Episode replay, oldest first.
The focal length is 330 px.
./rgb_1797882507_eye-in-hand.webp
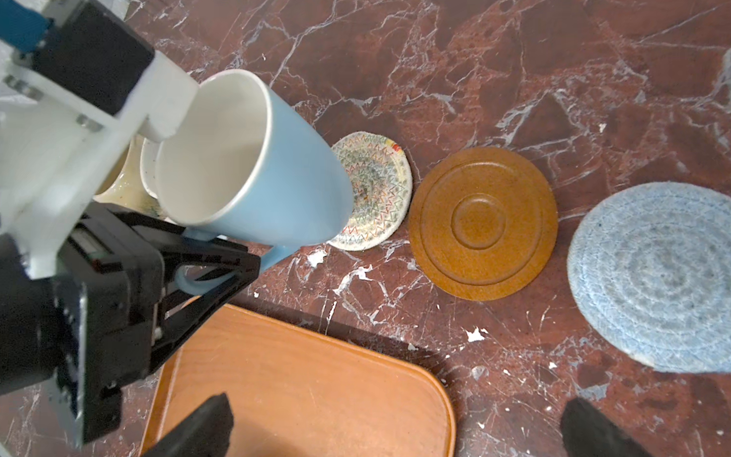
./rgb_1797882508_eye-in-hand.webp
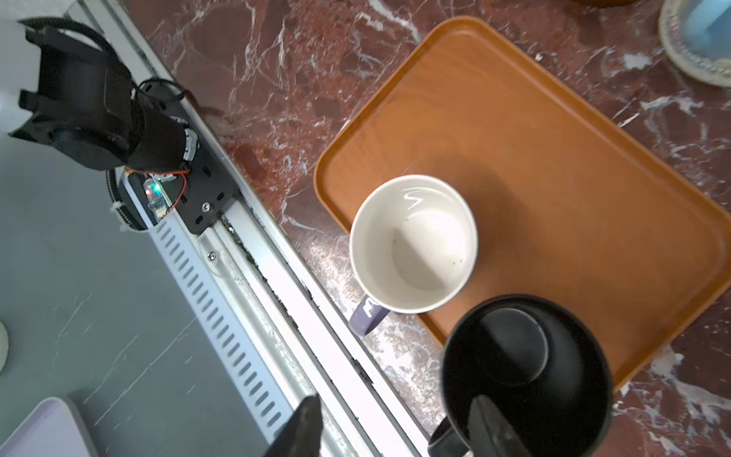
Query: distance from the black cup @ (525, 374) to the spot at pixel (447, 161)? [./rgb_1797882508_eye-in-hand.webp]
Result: 182 mm.
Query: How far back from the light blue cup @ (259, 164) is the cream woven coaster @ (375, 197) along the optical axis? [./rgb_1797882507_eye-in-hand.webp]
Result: 134 mm.
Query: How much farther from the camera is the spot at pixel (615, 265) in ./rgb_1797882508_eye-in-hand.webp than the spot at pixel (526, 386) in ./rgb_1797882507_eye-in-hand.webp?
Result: 36 mm.
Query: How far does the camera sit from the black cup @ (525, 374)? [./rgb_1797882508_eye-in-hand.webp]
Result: 259 mm.
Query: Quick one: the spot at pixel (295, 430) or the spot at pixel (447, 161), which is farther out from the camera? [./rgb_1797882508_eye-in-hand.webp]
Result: The spot at pixel (447, 161).
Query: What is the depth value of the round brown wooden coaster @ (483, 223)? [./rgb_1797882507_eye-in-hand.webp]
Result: 245 mm.
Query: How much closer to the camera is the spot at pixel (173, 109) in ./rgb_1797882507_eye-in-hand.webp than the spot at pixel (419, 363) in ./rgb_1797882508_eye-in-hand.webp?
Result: 153 mm.
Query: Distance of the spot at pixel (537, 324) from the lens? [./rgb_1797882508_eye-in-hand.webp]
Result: 259 mm.
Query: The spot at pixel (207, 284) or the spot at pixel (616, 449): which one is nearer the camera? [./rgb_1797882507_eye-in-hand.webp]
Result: The spot at pixel (616, 449).
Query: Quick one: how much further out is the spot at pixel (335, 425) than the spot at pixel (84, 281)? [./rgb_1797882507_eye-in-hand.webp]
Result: 156 mm.
